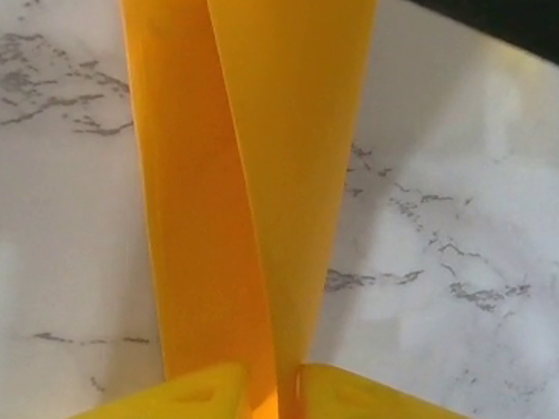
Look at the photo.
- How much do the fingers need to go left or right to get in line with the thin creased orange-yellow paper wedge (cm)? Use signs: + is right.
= -0.5
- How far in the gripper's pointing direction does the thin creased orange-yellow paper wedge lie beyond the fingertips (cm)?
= 2.1
